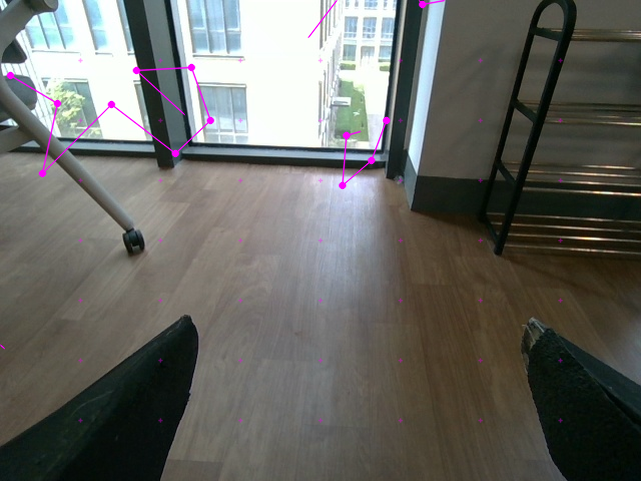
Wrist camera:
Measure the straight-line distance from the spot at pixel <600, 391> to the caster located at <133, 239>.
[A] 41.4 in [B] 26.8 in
[A] 41.4 in

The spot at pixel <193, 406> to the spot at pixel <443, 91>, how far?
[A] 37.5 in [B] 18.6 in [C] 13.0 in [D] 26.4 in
[A] 37.5 in

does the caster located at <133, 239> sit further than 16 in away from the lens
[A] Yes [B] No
[A] Yes

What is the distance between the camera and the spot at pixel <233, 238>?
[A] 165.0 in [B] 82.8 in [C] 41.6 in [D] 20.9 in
[C] 41.6 in

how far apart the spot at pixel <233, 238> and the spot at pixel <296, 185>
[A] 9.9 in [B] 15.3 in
[B] 15.3 in

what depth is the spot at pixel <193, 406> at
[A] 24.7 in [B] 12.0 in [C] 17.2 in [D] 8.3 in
[A] 24.7 in

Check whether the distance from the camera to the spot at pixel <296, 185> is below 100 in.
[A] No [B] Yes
[B] Yes

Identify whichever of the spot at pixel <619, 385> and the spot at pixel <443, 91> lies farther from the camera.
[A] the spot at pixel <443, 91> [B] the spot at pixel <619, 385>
[A] the spot at pixel <443, 91>

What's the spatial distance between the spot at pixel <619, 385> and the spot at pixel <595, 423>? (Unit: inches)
0.3 in.

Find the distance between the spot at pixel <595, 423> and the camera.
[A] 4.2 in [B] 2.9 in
[B] 2.9 in

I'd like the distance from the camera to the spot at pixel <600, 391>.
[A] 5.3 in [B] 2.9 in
[B] 2.9 in

